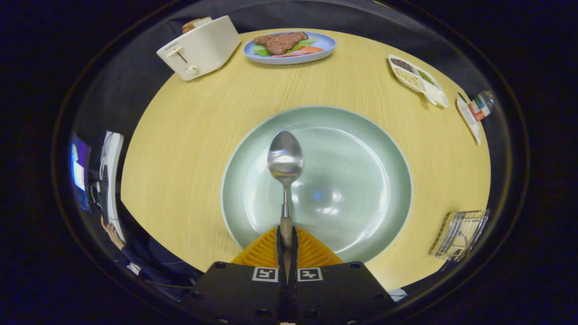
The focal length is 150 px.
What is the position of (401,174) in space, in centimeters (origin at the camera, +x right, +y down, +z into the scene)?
(12.7, 1.5, 13.1)

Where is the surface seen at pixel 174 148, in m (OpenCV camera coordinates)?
(-0.194, -0.027, 0.193)

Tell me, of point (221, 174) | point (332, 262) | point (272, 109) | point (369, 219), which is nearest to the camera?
point (332, 262)

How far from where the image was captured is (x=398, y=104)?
0.585 ft

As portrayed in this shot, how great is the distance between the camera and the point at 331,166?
15.8cm

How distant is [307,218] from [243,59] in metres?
0.39

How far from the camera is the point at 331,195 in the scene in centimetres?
15.0

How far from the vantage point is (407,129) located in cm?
16.6

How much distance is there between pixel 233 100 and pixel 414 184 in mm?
305

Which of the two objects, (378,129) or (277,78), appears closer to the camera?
(378,129)

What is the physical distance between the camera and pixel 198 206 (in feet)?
0.53

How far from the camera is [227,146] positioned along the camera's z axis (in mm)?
182

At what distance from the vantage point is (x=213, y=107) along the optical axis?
8.14 inches

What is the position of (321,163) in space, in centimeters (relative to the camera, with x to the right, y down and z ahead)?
(3.6, 0.1, 16.0)

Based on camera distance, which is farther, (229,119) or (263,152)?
(229,119)

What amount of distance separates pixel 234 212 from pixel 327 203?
0.10 metres

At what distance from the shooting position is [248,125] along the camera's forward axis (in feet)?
0.62

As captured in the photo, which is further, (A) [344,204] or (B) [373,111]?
(B) [373,111]

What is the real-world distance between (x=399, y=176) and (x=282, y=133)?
0.15 m

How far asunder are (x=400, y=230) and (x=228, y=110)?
0.959 ft

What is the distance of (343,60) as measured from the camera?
0.22 meters

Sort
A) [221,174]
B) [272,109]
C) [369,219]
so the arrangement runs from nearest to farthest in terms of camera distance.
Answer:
[369,219]
[221,174]
[272,109]

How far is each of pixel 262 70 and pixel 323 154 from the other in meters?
0.22
